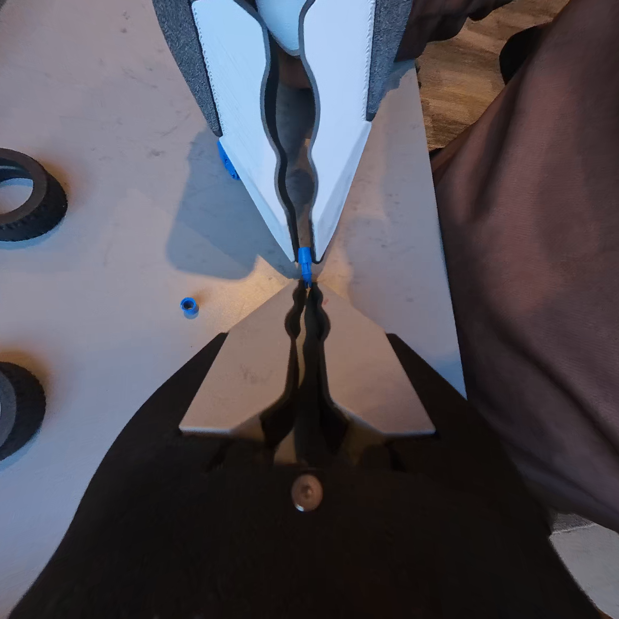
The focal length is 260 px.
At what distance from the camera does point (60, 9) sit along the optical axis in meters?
0.163

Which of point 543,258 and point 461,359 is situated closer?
point 543,258

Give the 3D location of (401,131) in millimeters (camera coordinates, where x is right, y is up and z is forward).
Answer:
(69, 134, 198)

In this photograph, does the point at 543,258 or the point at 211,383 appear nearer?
the point at 211,383

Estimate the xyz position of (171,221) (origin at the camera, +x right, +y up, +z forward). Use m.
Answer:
(-0.077, 0.049, 0.148)

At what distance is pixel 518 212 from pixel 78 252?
0.777 ft

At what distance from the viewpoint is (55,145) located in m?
0.144

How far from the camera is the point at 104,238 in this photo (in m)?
0.139

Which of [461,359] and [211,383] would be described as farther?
[461,359]

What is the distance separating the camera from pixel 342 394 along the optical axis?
0.240 feet

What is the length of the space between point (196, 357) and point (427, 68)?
1736 millimetres

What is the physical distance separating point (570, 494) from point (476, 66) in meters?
1.906

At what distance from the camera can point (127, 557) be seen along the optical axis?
0.139ft

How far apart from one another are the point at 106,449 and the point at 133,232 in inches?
4.22

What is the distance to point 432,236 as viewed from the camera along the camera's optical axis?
0.182 metres

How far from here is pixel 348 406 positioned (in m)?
0.070

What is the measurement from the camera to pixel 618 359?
117 millimetres

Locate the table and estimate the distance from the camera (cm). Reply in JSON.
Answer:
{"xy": [96, 95], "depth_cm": 15.6}

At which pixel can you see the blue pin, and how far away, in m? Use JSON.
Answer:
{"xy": [305, 263], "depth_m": 0.138}
